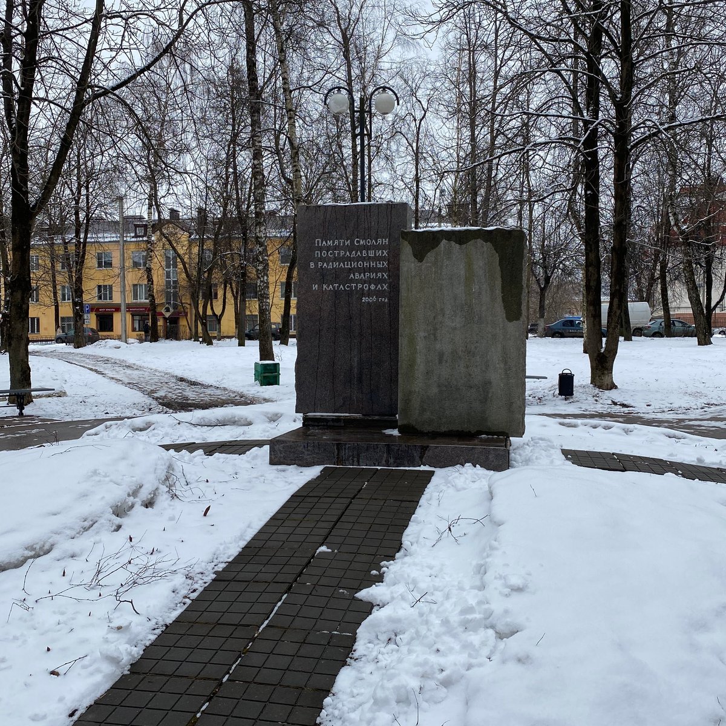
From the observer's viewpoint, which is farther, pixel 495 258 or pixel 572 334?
pixel 572 334

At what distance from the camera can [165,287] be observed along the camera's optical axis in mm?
58938

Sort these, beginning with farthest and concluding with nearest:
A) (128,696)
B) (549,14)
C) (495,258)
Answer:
(549,14), (495,258), (128,696)

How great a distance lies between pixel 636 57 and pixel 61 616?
13.0 meters

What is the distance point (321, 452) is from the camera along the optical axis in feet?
22.9

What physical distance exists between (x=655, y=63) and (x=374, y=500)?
11289 millimetres

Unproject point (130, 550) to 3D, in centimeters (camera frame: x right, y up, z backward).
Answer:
(-152, -122, -459)

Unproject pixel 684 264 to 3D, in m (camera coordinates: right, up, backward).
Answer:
(12.25, 3.77, -26.75)

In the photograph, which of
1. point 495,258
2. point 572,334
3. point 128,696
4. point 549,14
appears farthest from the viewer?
point 572,334

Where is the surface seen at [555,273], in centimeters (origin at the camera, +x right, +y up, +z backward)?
(1416, 656, -5159)

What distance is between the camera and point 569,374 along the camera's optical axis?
13.2m

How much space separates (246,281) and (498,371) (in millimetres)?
27899

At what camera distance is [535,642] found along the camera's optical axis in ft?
9.97

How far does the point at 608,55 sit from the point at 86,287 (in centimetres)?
6006

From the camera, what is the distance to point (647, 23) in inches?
466

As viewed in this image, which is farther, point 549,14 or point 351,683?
point 549,14

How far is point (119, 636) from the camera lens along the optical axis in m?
3.50

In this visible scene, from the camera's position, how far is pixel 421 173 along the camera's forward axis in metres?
22.6

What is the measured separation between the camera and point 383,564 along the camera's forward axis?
4398mm

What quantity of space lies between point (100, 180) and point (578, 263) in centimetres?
2576

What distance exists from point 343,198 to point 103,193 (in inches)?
367

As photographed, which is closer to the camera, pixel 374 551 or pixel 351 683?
pixel 351 683

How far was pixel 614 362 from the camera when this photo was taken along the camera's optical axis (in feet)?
65.3
